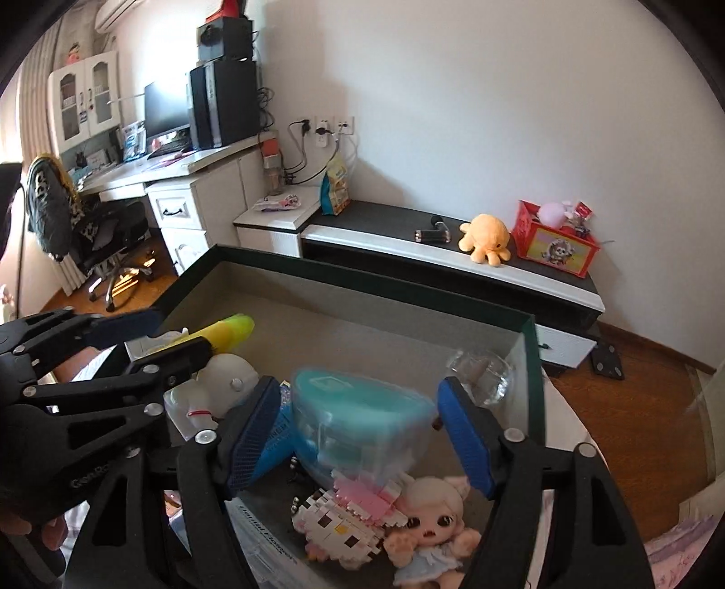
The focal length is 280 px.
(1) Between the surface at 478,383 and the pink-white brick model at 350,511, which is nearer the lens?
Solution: the pink-white brick model at 350,511
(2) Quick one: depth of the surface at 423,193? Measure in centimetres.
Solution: 108.7 cm
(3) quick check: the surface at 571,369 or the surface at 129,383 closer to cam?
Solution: the surface at 129,383
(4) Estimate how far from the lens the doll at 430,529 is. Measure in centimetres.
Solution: 9.8 cm
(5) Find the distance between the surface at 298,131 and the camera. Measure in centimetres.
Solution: 102.9 cm
